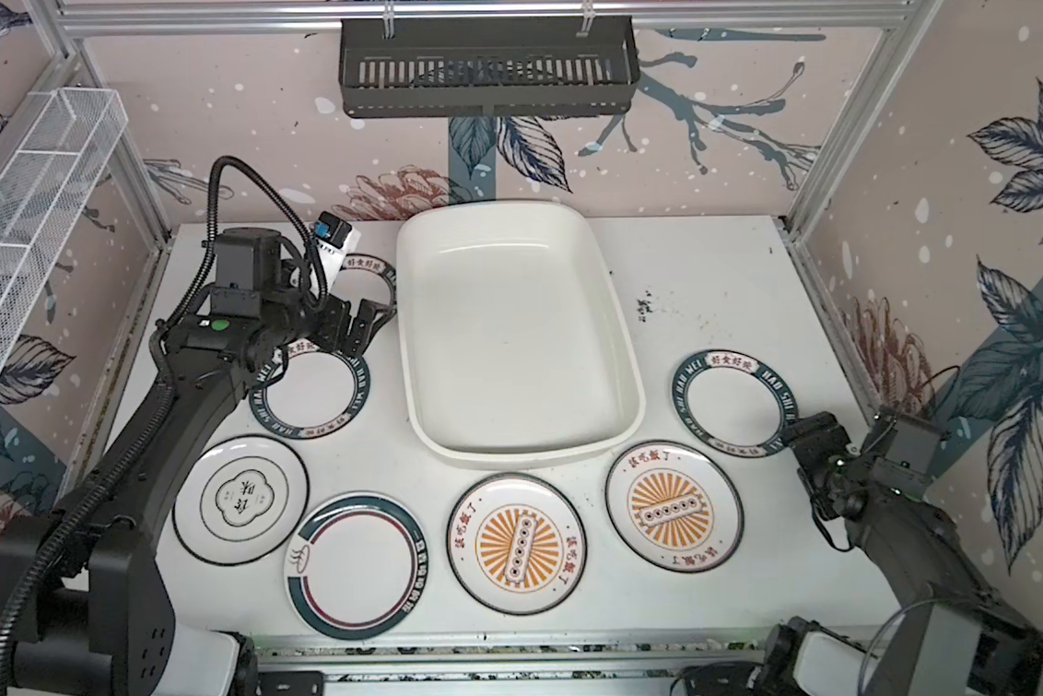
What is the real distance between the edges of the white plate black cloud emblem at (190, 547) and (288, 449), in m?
0.171
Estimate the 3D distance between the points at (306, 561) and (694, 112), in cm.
90.3
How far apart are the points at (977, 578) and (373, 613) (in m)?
0.599
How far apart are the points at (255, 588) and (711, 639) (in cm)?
56.2
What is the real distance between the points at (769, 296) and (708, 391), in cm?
24.5
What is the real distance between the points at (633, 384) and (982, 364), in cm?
42.1
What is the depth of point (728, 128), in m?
1.132
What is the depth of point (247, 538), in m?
0.867
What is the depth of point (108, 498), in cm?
45.3
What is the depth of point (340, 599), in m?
0.821
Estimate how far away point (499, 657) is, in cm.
81.3
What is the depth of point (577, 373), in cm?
102.3
